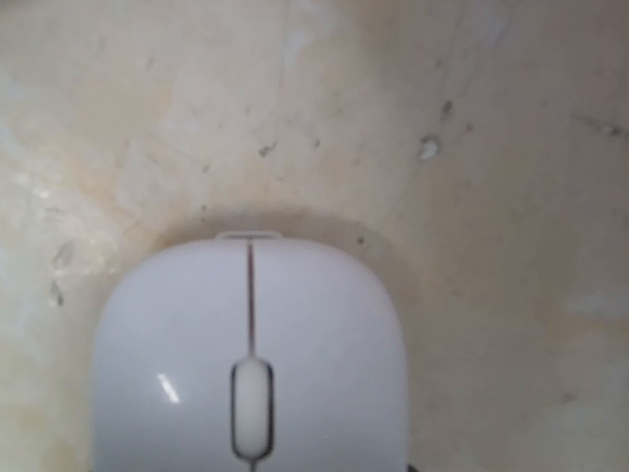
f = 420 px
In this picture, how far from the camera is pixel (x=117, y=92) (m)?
0.067 metres
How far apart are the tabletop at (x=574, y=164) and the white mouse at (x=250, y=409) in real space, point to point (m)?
0.073 metres
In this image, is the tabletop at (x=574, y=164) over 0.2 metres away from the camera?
no
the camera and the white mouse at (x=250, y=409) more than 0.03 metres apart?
yes
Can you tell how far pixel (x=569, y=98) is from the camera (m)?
0.083 metres
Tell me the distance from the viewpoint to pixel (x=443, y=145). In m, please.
0.081 metres
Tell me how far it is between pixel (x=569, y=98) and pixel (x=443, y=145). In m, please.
0.023 metres
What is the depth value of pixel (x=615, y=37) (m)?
0.081 metres
